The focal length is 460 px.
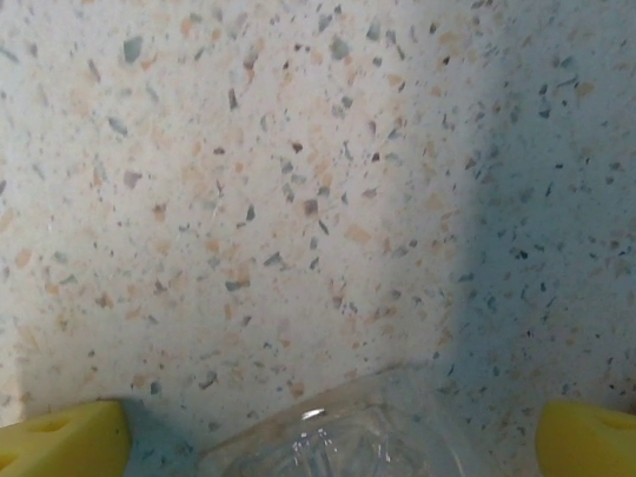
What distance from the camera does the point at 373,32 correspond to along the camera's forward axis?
8.3cm

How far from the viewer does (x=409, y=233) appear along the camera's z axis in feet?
0.312

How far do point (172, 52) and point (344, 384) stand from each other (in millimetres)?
74

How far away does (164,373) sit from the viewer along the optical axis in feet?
0.301

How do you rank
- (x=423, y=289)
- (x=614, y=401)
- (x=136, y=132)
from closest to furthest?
1. (x=136, y=132)
2. (x=423, y=289)
3. (x=614, y=401)

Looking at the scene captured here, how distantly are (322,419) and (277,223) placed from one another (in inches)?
1.85

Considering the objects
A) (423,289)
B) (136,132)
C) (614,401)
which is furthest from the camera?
(614,401)

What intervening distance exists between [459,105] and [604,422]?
0.063 metres

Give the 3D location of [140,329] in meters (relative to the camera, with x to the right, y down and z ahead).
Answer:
(-0.034, 0.017, 0.088)

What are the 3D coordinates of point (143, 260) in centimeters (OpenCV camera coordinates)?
(-3.2, 0.4, 8.5)

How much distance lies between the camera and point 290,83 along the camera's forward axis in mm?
82

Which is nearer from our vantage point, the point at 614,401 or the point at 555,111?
the point at 555,111

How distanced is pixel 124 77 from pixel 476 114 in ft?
0.213

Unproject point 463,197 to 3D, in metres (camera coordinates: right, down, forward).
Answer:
(0.030, -0.008, 0.095)

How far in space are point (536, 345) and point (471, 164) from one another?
0.050 meters

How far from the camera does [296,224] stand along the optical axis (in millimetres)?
89

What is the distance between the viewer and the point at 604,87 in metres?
0.096

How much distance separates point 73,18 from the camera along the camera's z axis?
7.3 cm

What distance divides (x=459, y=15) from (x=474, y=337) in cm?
6.8

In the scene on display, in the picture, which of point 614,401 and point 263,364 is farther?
point 614,401

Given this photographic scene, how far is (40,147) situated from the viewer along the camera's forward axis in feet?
0.251

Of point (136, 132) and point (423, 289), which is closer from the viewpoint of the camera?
point (136, 132)

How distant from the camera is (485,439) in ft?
0.377
